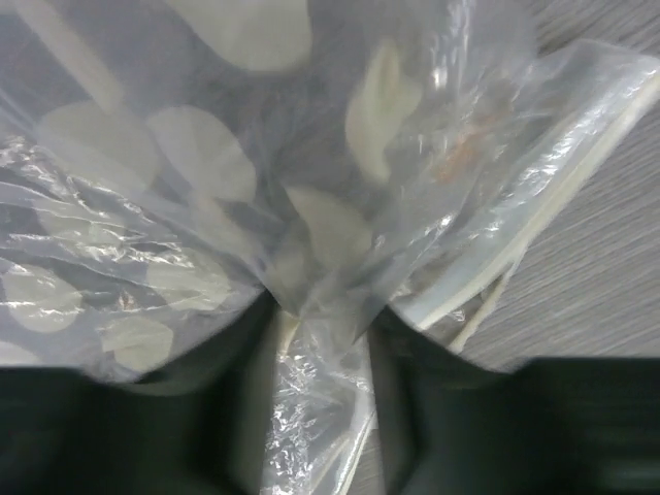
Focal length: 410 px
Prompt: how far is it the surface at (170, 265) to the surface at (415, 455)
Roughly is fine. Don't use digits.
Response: One hundred eight millimetres

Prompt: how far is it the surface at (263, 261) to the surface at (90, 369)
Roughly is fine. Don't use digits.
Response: Ninety-five millimetres

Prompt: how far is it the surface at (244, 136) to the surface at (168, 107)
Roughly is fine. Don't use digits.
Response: Twenty-four millimetres

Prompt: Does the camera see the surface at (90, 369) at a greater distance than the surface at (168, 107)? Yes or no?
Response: Yes

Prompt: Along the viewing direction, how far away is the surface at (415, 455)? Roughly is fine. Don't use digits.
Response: Sixty-eight millimetres

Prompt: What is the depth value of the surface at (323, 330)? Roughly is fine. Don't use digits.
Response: One hundred fifty-five millimetres

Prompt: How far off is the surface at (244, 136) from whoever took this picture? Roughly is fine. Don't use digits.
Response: One hundred twenty-three millimetres

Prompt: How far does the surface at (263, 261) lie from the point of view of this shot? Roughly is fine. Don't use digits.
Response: One hundred forty-two millimetres

